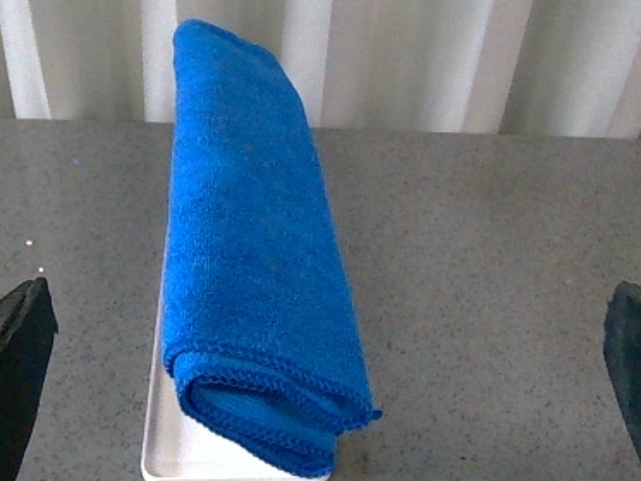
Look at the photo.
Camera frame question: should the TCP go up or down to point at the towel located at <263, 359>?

down

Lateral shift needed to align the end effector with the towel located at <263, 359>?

left 0.6 centimetres

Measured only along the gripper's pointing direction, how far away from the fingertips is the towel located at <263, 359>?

roughly 11.7 centimetres

